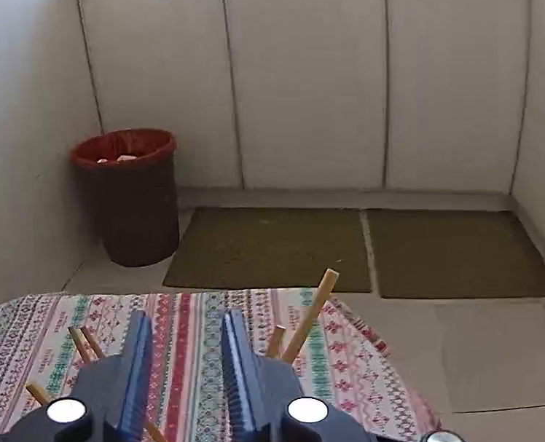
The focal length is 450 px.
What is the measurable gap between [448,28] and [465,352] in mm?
751

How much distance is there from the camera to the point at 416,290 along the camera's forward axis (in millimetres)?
999

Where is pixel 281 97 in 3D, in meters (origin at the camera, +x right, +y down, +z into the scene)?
(0.029, -0.316, 1.126)

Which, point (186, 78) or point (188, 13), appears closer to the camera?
point (188, 13)

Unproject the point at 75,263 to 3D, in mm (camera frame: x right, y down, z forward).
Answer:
(-501, 112, 1069)

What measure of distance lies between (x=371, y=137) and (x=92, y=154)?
731 mm

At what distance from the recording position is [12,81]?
775 mm

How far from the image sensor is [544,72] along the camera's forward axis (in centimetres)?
92.0

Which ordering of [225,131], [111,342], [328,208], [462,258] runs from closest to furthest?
[111,342]
[462,258]
[225,131]
[328,208]

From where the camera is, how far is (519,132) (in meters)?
1.103

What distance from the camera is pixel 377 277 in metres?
1.051

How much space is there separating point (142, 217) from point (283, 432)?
1022 millimetres

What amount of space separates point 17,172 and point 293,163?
0.713 meters

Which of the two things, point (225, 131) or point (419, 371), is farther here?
point (225, 131)

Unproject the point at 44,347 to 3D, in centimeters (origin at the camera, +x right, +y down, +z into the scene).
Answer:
(-28.8, 16.7, 50.9)

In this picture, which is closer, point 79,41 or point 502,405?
point 502,405

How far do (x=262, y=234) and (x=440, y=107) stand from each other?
1.932ft

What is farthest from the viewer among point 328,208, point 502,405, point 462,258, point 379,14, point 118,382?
point 328,208

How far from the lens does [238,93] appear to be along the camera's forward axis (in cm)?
113.0

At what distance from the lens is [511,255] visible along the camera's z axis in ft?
3.517

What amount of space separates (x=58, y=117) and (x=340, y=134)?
71.9 centimetres

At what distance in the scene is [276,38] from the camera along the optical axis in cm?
104.8

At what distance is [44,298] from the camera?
0.590 metres
